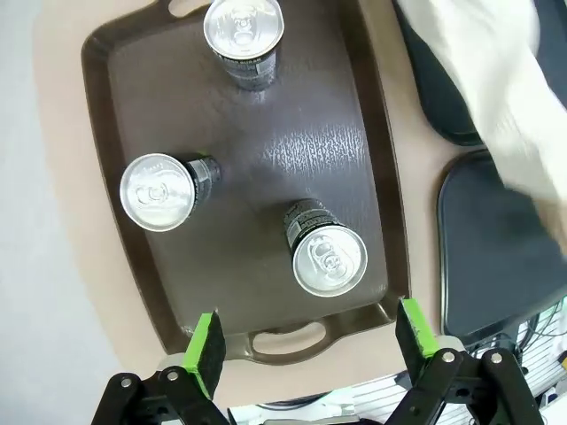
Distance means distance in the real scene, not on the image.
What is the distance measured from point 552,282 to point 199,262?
525mm

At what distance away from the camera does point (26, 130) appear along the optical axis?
29.1 cm

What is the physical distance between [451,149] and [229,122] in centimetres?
24.3

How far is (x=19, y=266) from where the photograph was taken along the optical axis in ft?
1.090

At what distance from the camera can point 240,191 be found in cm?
32.0

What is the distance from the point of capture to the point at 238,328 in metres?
0.356

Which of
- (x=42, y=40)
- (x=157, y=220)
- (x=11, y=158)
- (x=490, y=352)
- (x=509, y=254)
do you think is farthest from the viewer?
(x=509, y=254)

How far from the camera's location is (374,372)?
0.385m

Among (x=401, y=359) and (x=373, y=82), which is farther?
(x=401, y=359)

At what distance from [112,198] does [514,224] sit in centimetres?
48.2

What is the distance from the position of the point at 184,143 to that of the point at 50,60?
21.1 centimetres

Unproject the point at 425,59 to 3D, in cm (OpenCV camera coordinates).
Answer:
(15.5, -17.1, 29.7)

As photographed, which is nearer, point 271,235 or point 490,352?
point 490,352

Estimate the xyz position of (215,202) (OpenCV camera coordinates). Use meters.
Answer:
(-0.069, -0.015, 0.321)

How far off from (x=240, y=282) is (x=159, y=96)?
214 mm

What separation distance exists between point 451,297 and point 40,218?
0.528 metres

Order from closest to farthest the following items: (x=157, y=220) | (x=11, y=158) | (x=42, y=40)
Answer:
(x=157, y=220) → (x=42, y=40) → (x=11, y=158)

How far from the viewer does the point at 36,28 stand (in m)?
0.260

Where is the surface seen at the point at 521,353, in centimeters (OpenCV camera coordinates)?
(57.6, 33.1, 57.2)

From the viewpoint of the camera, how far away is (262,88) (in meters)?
0.288

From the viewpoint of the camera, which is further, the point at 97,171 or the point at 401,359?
the point at 401,359

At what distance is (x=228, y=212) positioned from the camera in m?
0.324

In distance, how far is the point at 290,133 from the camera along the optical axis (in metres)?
0.309
